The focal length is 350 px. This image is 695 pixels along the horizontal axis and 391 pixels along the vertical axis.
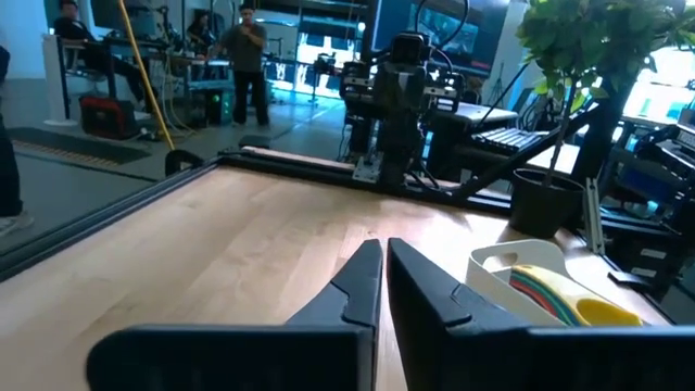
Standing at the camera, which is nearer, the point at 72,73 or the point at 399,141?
the point at 399,141

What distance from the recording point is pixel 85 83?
12.785 ft

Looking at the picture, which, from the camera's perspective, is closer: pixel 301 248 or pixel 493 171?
pixel 301 248

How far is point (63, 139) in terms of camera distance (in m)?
3.262

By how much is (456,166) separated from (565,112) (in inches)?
17.35

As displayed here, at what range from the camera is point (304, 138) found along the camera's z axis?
13.731ft

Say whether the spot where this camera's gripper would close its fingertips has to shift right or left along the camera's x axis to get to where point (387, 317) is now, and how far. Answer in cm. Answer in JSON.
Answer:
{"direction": "right", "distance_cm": 2.7}

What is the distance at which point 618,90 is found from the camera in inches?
20.28

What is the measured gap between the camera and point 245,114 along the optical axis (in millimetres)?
4401

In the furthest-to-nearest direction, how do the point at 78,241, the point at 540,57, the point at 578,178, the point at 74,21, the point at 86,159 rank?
1. the point at 74,21
2. the point at 86,159
3. the point at 578,178
4. the point at 540,57
5. the point at 78,241

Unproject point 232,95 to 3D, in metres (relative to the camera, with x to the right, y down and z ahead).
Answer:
(-1.513, -1.336, 4.514)

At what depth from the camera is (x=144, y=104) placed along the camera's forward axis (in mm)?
3971

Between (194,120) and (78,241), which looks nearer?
(78,241)

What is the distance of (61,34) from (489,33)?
425.2 centimetres

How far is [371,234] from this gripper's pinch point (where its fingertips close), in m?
0.437

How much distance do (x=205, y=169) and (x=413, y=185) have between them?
42.2cm

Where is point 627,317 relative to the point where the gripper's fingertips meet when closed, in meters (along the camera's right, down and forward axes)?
(0.211, 0.076, 0.168)

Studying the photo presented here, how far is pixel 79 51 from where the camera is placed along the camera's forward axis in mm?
3662

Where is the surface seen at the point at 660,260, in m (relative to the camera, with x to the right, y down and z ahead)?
(0.612, 0.121, 0.685)

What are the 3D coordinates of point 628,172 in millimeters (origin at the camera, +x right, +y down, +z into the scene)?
(2421, -232, 3032)

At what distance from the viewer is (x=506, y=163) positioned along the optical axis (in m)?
0.685

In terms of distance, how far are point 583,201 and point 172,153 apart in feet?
2.561

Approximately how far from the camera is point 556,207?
59.4 cm

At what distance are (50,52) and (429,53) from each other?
176.49 inches

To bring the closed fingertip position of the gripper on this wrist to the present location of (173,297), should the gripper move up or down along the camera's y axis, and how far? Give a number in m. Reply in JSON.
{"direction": "down", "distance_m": 0.077}

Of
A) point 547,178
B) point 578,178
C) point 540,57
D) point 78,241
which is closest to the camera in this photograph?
point 78,241

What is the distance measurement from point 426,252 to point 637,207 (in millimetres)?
3672
